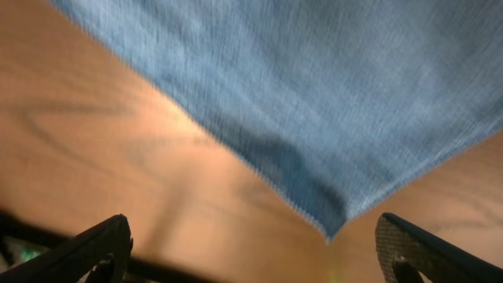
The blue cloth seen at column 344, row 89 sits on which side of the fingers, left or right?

Right, no doubt.

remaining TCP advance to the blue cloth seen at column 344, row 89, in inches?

Roughly 3.0 inches ahead of the tips.

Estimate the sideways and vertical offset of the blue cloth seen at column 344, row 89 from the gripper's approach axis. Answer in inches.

Move the gripper 2.2 inches to the right and 1.5 inches up.

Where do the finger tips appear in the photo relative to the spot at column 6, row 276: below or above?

The finger tips appear above the spot at column 6, row 276 in the photo.

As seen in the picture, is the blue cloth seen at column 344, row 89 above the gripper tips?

Yes.

